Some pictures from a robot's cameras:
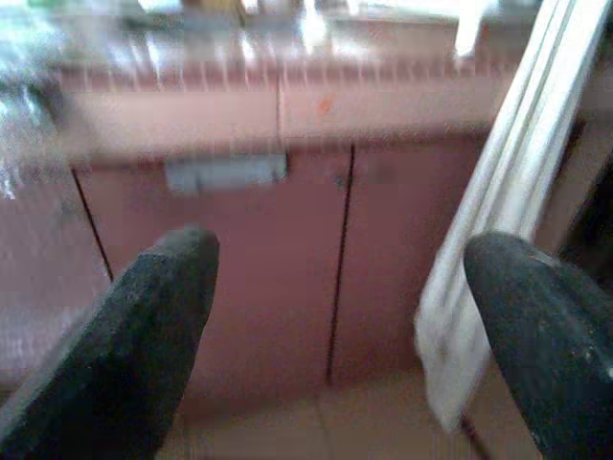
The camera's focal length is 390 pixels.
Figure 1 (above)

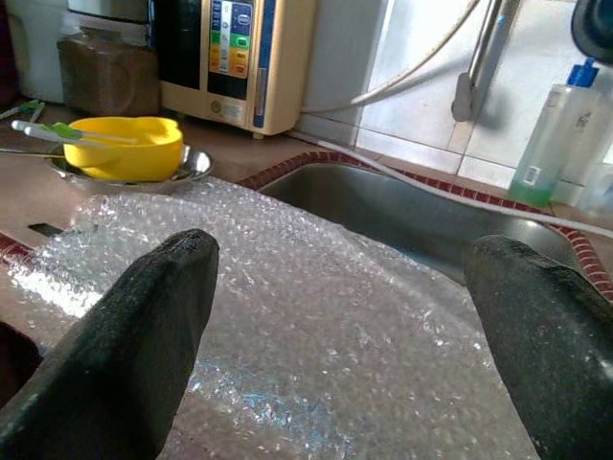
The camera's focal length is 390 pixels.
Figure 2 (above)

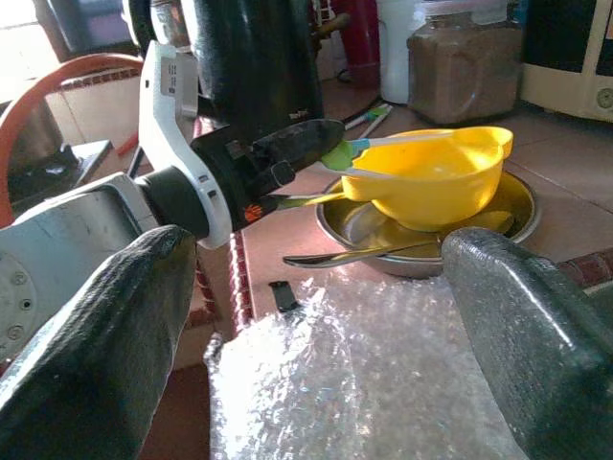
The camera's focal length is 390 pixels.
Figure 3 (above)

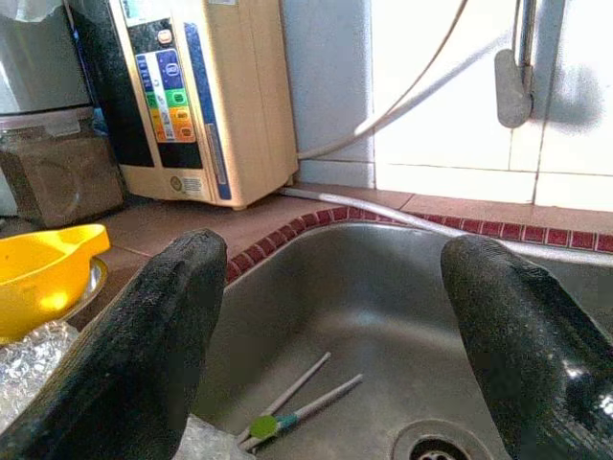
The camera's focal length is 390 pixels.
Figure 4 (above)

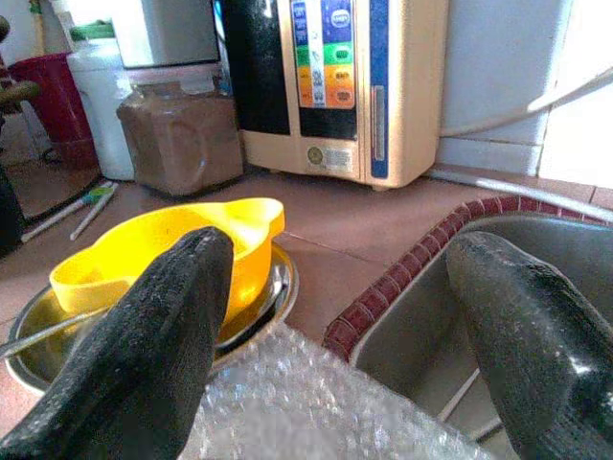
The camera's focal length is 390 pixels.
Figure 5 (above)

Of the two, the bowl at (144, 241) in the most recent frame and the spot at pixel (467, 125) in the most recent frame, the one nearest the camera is the bowl at (144, 241) in the most recent frame.
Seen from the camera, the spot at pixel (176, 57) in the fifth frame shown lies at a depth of sixteen inches.
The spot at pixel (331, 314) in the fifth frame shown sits ten inches from the camera.
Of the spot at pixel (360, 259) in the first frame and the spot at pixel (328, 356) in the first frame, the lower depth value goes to the spot at pixel (360, 259) in the first frame.
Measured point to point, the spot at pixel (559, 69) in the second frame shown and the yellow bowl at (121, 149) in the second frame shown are twenty-four inches apart.
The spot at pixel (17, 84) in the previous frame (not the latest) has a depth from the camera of eighteen inches.
